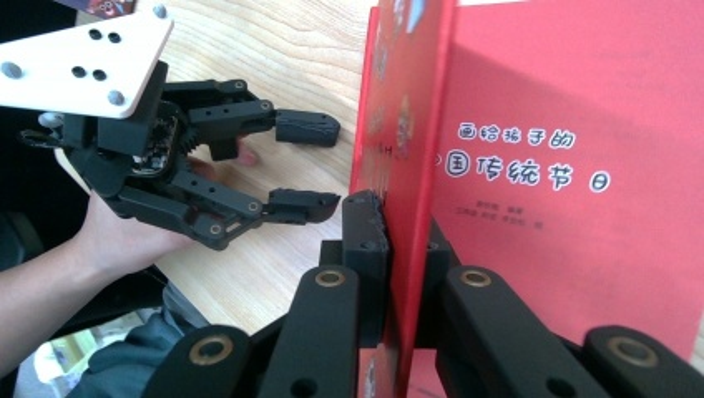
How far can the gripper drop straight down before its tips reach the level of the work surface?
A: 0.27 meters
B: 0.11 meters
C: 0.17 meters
B: 0.11 meters

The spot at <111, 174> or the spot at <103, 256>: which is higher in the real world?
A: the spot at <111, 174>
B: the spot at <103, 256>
A: the spot at <111, 174>

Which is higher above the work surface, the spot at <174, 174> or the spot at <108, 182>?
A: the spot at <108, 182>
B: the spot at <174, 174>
A: the spot at <108, 182>

